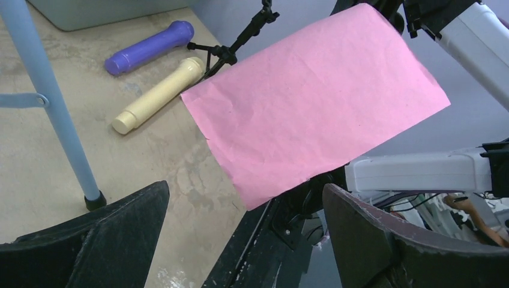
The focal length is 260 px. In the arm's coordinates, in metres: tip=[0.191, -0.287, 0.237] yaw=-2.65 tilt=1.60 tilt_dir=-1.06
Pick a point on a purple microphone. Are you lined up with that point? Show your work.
Purple microphone: at (133, 56)
Spot straight below the gripper: (112, 280)
Error right in the picture ~ -0.096 m (as if seen from straight overhead; perspective puts the point's pixel right of the landing spot)
Error up in the picture ~ 0.304 m
Picture right, in the arm's axes = (cos(yaw), sin(yaw)) = (cos(-2.65), sin(-2.65)) = (-0.882, -0.472)
Picture up, in the arm's axes = (-sin(yaw), cos(yaw)) = (0.472, -0.882)
Move = error right * picture right + error up * picture up = -0.096 * (-0.882, -0.472) + 0.304 * (0.472, -0.882) = (0.228, -0.223) m
Goal = tip + move = (0.191, -0.287) + (0.228, -0.223) = (0.419, -0.510) m
Length of the move = sqrt(0.228**2 + (-0.223)**2) = 0.319 m
Lined up (within 0.02 m)? 0.319 >= 0.02, so no
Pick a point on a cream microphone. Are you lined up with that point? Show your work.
Cream microphone: at (189, 71)
Spot straight below the gripper: (112, 280)
Error right in the picture ~ -0.007 m (as if seen from straight overhead; perspective puts the point's pixel right of the landing spot)
Error up in the picture ~ 0.343 m
Picture right, in the arm's axes = (cos(yaw), sin(yaw)) = (cos(-2.65), sin(-2.65)) = (-0.882, -0.472)
Picture up, in the arm's axes = (-sin(yaw), cos(yaw)) = (0.472, -0.882)
Move = error right * picture right + error up * picture up = -0.007 * (-0.882, -0.472) + 0.343 * (0.472, -0.882) = (0.168, -0.299) m
Goal = tip + move = (0.191, -0.287) + (0.168, -0.299) = (0.359, -0.586) m
Length of the move = sqrt(0.168**2 + (-0.299)**2) = 0.343 m
Lined up (within 0.02 m)? 0.343 >= 0.02, so no
